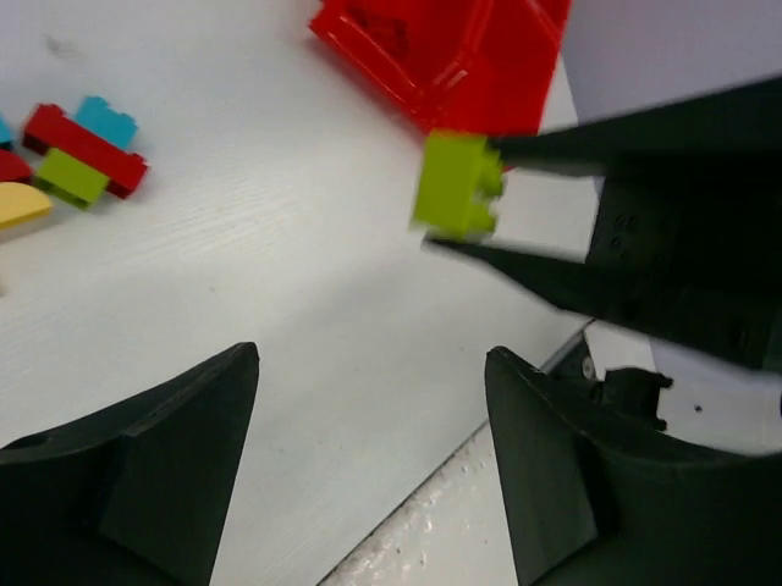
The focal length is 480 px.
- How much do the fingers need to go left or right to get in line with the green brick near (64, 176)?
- 17.8 cm to the left
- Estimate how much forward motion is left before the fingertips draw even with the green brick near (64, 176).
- 14.2 cm
